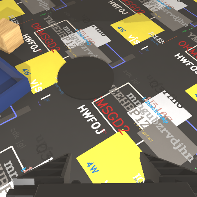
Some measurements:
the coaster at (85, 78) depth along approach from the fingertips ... 27.8 centimeters.
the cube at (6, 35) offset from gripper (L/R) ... 16.1 centimeters left.
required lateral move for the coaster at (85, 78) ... Left.
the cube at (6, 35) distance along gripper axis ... 31.4 centimeters.
